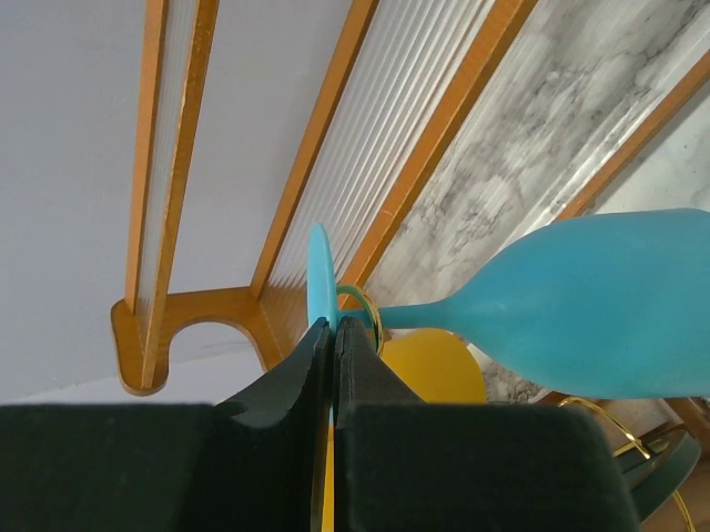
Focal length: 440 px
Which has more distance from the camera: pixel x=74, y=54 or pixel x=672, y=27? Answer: Pixel x=74, y=54.
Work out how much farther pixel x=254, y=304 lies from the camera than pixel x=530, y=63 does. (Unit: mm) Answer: About 136 millimeters.
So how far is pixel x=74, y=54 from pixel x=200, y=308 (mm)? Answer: About 259 millimeters.
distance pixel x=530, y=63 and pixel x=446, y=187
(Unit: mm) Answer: About 140 millimeters.
